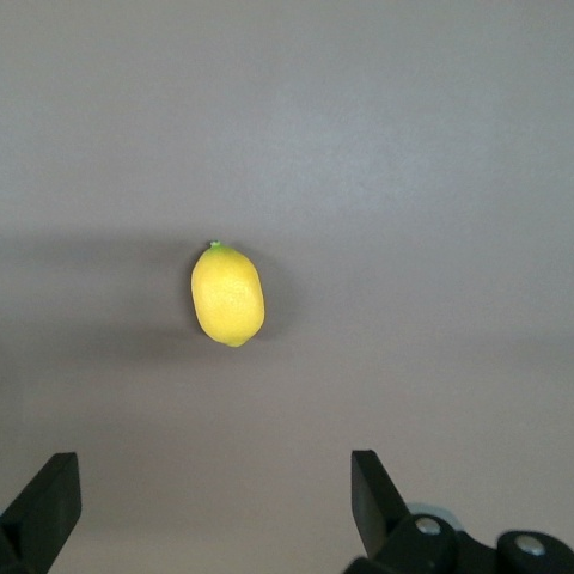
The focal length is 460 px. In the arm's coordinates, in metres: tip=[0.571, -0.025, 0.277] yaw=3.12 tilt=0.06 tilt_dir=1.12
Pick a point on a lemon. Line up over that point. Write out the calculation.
Lemon: pixel (227, 295)
Where the gripper would land: (238, 314)
Gap right in the image: about -0.008 m
Gap up in the image: about 0.016 m
Image right, in the arm's axes = (cos(yaw), sin(yaw)) = (cos(3.12), sin(3.12)) = (-1.000, 0.022)
Image up, in the arm's axes = (-sin(yaw), cos(yaw)) = (-0.022, -1.000)
Move = gap right * image right + gap up * image up = -0.008 * (-1.000, 0.022) + 0.016 * (-0.022, -1.000) = (0.008, -0.016) m
New position = tip + move = (0.571, -0.025) + (0.008, -0.016) = (0.579, -0.041) m
Distance to move = sqrt(0.008^2 + (-0.016)^2) = 0.018 m
Lined up to begin with (within 0.02 m)? 0.018 < 0.02, so yes
